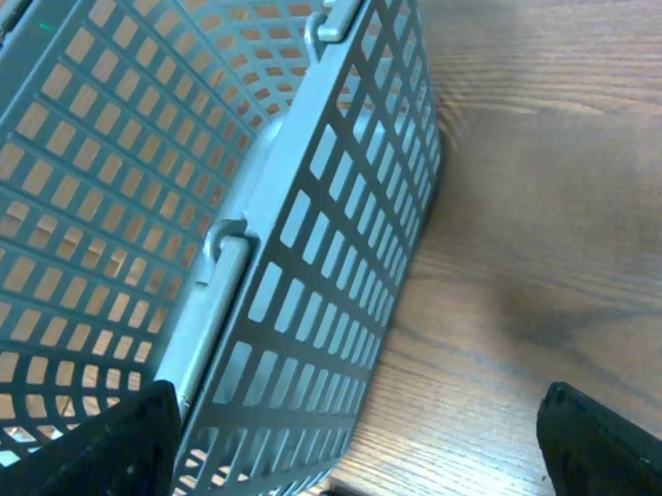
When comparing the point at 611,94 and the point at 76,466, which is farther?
the point at 611,94

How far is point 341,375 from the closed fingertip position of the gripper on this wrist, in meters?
0.214

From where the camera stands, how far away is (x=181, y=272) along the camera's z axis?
0.474 meters

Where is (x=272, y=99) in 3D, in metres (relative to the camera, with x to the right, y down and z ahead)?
(-0.064, -0.165, 0.502)

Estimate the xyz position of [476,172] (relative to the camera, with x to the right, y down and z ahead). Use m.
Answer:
(0.146, -0.075, 0.441)

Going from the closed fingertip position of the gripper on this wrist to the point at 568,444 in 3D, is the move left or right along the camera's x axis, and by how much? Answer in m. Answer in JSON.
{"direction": "right", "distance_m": 0.040}

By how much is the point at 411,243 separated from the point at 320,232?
0.204 m

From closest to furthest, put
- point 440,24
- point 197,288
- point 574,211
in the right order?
1. point 197,288
2. point 574,211
3. point 440,24

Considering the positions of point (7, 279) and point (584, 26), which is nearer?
point (7, 279)

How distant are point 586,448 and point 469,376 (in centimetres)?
31.8

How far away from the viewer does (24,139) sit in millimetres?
331

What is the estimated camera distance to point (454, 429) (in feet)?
1.197

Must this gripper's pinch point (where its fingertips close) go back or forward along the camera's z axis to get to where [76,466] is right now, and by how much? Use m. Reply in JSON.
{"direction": "back", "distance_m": 0.028}

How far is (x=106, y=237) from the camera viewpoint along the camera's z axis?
39.3 centimetres

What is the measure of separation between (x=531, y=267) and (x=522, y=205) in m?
0.062

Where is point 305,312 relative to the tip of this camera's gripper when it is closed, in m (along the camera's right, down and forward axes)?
(-0.016, -0.002, 0.126)

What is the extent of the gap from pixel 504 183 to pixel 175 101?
325mm

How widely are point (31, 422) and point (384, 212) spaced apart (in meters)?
0.307

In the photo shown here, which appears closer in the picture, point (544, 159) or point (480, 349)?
point (480, 349)

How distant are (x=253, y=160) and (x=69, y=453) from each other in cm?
47.5

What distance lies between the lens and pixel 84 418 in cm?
38.2

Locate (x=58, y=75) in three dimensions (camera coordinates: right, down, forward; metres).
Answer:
(-0.204, -0.130, 0.345)

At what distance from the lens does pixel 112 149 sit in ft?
1.271

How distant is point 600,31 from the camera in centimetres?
44.0

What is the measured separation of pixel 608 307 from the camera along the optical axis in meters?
0.348

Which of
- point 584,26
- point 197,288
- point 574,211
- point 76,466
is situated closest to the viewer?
point 76,466

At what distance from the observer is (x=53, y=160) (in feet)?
1.144
